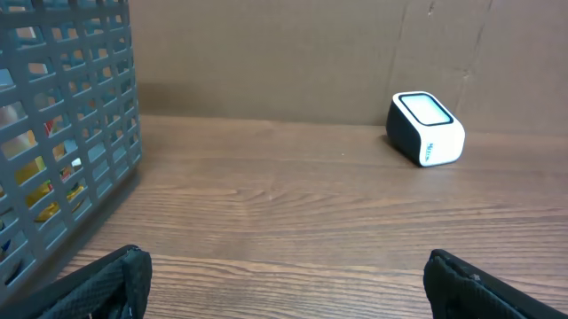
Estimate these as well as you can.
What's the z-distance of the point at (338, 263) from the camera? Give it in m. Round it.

Roughly 0.30 m from the viewpoint.

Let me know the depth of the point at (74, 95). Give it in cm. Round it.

It's about 26 cm away.

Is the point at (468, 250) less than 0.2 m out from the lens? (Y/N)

N

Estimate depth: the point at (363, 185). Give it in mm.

The depth is 426 mm.

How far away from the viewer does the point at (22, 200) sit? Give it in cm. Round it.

Looks like 21 cm.

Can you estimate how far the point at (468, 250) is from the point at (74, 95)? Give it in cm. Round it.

43 cm

